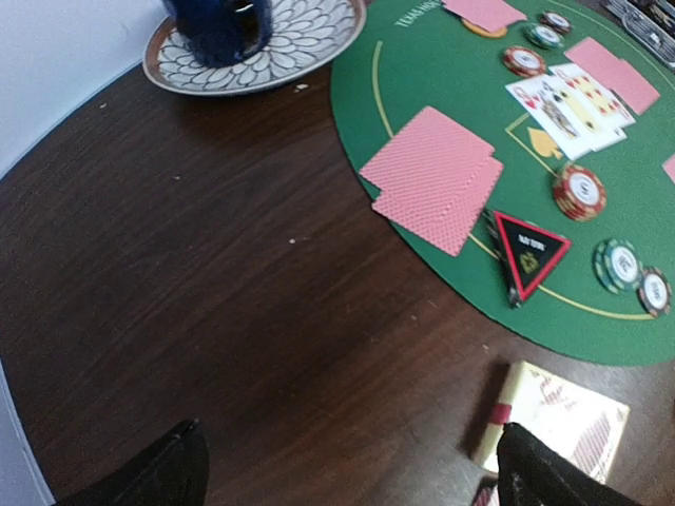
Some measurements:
What is the distance between the camera and the spot at x=151, y=108?
A) 1173 millimetres
B) 446 millimetres
C) 723 millimetres
D) 275 millimetres

D

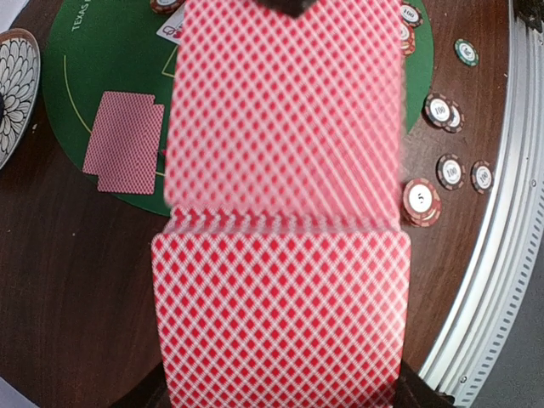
What is the distance between the camera and the spot at x=104, y=82?
A) 244 millimetres
B) 160 millimetres
C) 371 millimetres

A

